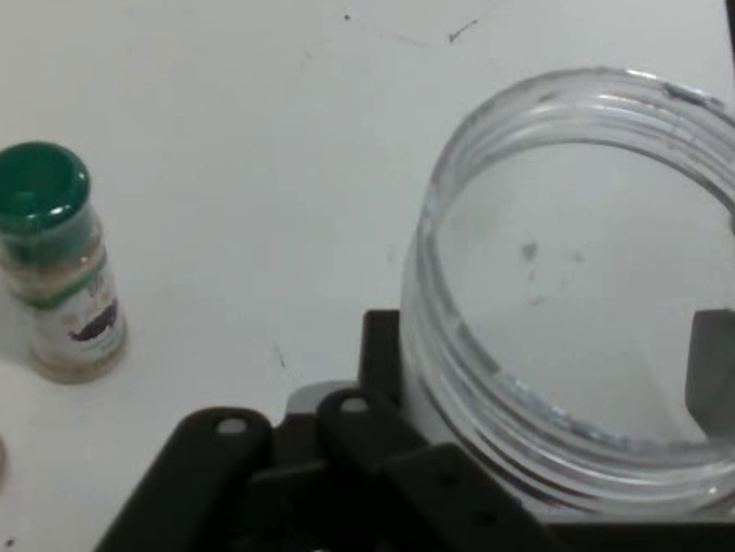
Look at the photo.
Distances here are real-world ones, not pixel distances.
d(the spot at <665, 529>, the spot at <93, 300>): 287 millimeters
distance the spot at <214, 182> to the spot at <58, 522>: 163 millimeters
distance from camera to the spot at <333, 453>: 140 millimeters
the spot at <214, 182> depth beyond the spot at <58, 522>: 86 millimeters
depth of the spot at <698, 78>: 514 millimeters
measured depth of the spot at <665, 529>: 120 millimeters
the spot at <333, 453> / the spot at <125, 29> distance: 418 millimeters
